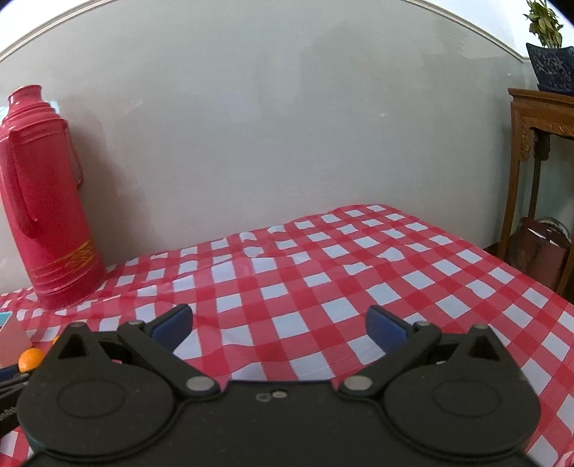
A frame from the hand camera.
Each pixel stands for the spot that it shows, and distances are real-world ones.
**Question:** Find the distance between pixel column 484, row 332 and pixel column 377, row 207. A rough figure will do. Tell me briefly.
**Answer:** Close to 51 cm.

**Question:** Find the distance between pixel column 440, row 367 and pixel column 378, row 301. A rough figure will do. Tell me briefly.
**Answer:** Close to 23 cm.

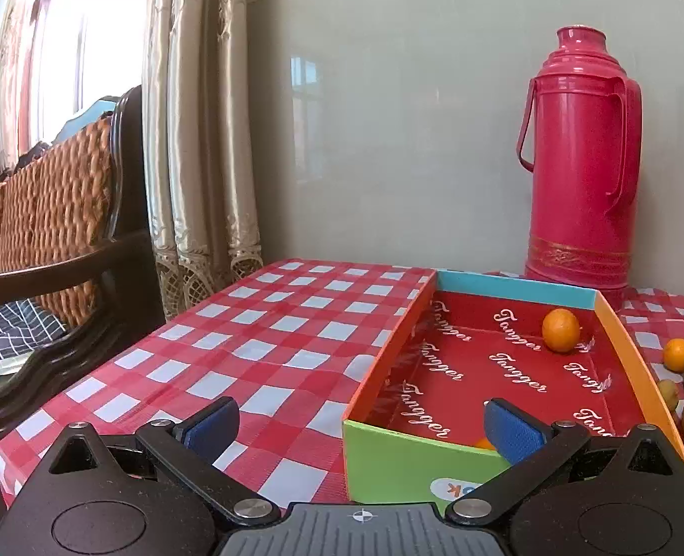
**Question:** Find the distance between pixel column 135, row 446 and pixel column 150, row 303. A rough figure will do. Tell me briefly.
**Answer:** Close to 71 cm.

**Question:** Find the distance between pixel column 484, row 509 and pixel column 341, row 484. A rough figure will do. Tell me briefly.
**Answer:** Close to 15 cm.

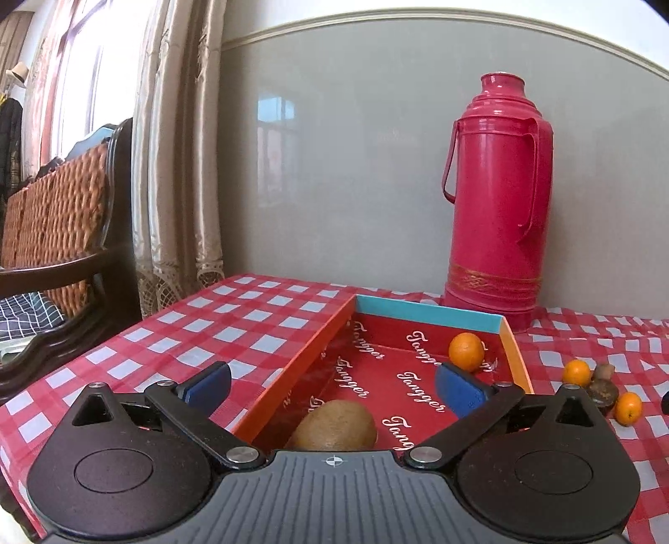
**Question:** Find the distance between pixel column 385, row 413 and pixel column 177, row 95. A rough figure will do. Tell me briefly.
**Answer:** Close to 66 cm.

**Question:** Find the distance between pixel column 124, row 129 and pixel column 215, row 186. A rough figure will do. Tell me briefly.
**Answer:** Close to 32 cm.

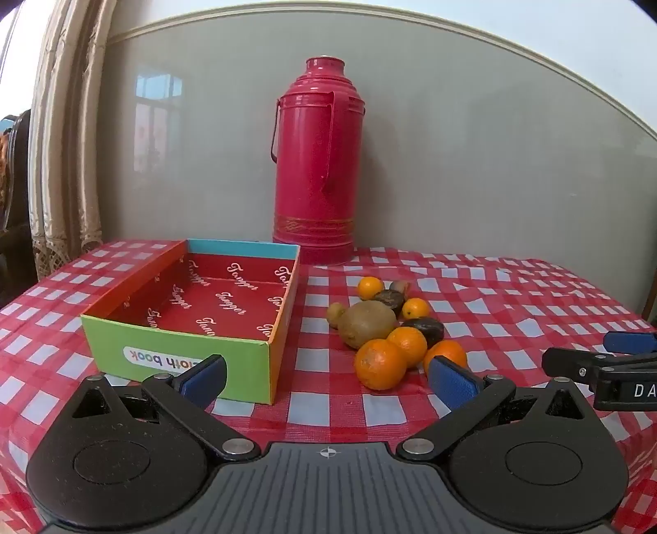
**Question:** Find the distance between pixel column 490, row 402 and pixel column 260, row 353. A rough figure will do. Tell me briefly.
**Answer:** Close to 15 cm.

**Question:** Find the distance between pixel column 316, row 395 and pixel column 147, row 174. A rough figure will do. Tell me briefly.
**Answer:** Close to 65 cm.

